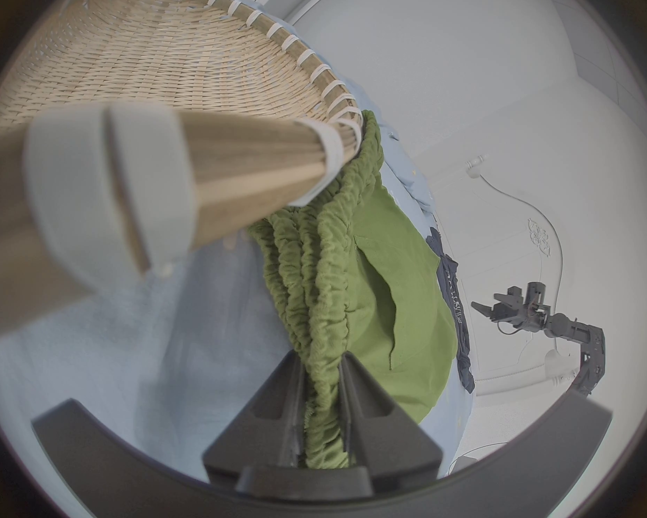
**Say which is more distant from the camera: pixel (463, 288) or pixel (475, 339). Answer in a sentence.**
Pixel (463, 288) is the more distant one.

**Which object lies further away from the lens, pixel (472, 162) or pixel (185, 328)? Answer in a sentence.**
Pixel (472, 162) sits farther back.

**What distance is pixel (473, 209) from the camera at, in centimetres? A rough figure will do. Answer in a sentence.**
It's about 90cm away.

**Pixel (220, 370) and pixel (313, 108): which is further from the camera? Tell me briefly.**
Pixel (313, 108), by depth.

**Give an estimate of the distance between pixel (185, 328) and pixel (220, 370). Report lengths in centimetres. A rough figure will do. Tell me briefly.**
2cm

